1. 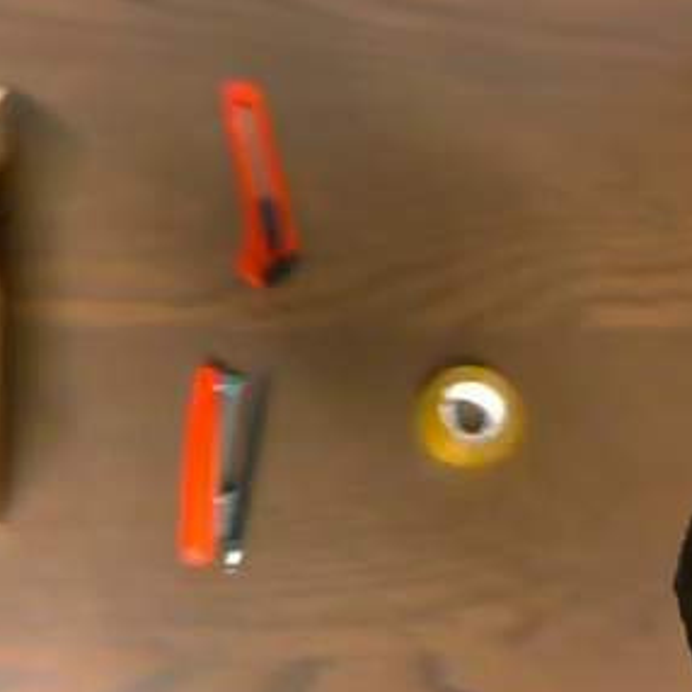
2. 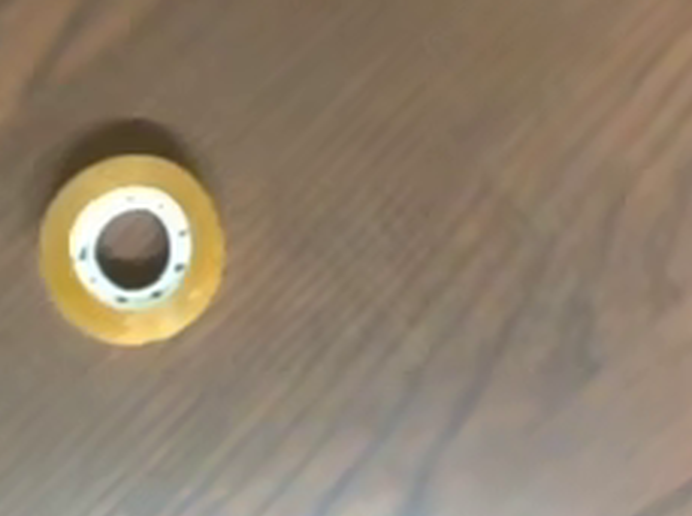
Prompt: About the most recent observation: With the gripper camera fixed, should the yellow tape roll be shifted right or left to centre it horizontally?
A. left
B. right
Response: B.

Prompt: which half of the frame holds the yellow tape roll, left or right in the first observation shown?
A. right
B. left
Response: A.

